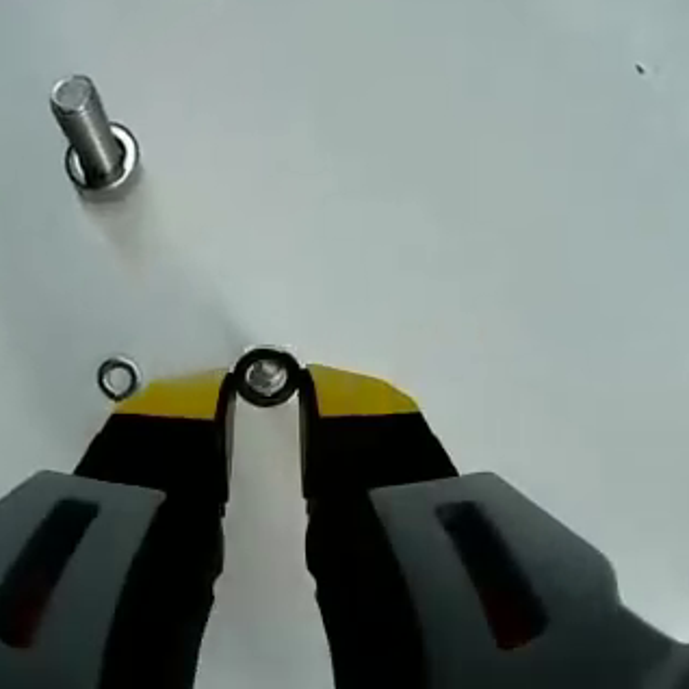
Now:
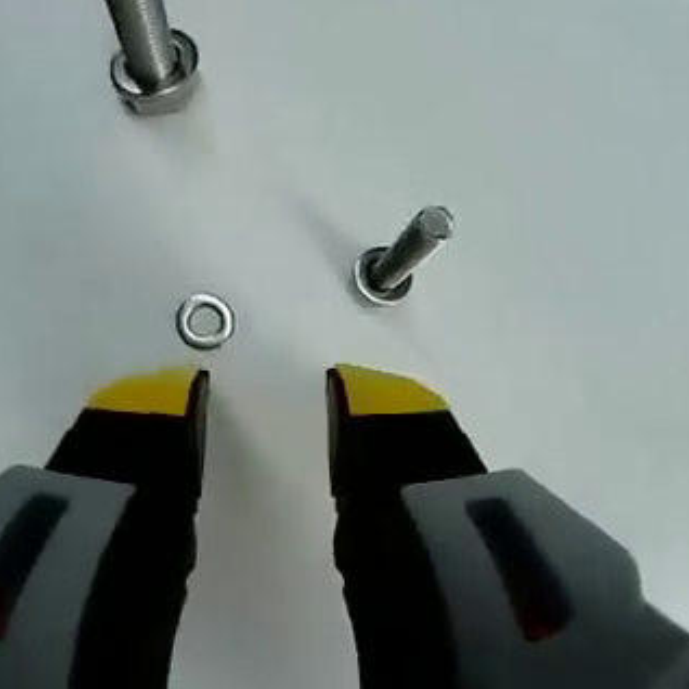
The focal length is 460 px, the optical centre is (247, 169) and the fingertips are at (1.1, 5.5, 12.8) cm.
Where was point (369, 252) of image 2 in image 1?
[260, 342]
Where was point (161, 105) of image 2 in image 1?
[106, 195]
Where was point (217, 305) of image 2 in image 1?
[131, 366]
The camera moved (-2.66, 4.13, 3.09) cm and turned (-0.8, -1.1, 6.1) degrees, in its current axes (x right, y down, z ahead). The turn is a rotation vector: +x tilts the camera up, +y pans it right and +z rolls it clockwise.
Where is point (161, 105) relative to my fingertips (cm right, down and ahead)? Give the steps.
Match in image 1: (106, 195)
Lens distortion: small
Corrected for the turn = (106, 195) rotated by (0.8, 1.1, -6.1) degrees = (119, 203)
Disparity in y = 203 − 105 = 98 px
Pixels from centre = 203 − 169 = 34 px
Depth = (focal length × move down − pixels from centre × move ahead) ÷ disparity = (460 × 4.13 − 34 × 3.09) ÷ 98 = (1899.8 − 105.06) ÷ 98 = 1794.74 ÷ 98 = 18.3 cm
Right of the camera = (x − centre x) × depth ÷ focal length = (161 − 247) × 18.3 ÷ 460 = -3.4 cm
Down from the camera = (y − centre y) × depth ÷ focal length = (105 − 169) × 18.3 ÷ 460 = -2.5 cm
From the fingertips = (right, down, depth) − fingertips = (-3.4, -2.5, 18.3) − (1.1, 5.5, 12.8) = (-4.5, -8.0, 5.5) cm
If I closed now, would that point be between the fingertips? no
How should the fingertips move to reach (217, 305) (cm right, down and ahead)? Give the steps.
Match in image 1: (131, 366)
Lens distortion: too large to triangulate
Depth ≈ 15.0 cm
Right of the camera ≈ -1.0 cm
Down from the camera ≈ 4.6 cm
From the fingertips = (right, down, depth) − fingertips = (-1.0, 4.6, 15.0) − (1.1, 5.5, 12.8) = (-2.1, -0.9, 2.2) cm
If I closed now, would that point be between the fingertips? no
